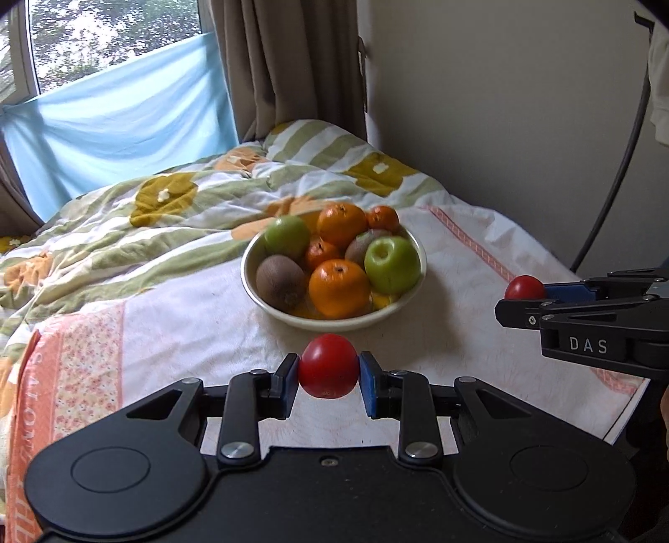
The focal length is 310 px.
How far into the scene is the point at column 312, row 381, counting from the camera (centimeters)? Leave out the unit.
13.4
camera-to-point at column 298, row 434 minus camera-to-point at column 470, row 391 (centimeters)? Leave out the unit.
14.1
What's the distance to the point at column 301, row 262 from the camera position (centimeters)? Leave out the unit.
34.7
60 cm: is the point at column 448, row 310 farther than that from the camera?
No.
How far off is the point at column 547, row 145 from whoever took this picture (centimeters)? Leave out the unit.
61.2
